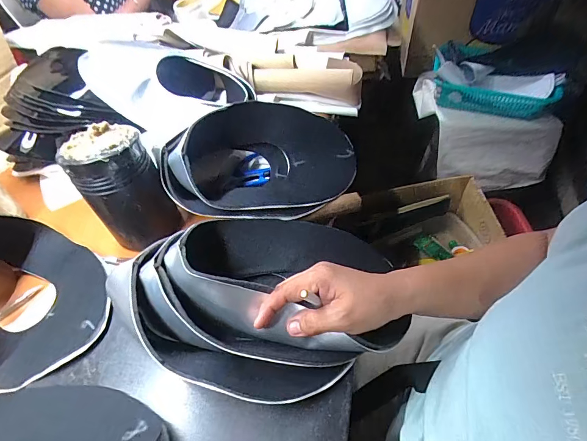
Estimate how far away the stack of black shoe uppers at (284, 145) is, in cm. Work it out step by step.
Opposite edges: (160, 157), (356, 162)
Actual size ~ 27.3 cm
Size in the image = sqrt((356 - 160)**2 + (162 - 157)**2) = 196 px
Focal length ~ 350 px
Depth = focal length * actual size / size in the image = 350 * 27.3 / 196 = 48.8 cm
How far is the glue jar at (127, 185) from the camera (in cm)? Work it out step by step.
Opposite edges: (88, 126), (150, 245)
Actual size ~ 17.9 cm
Size in the image = sqrt((150 - 88)**2 + (245 - 126)**2) = 134 px
Depth = focal length * actual size / size in the image = 350 * 17.9 / 134 = 46.8 cm
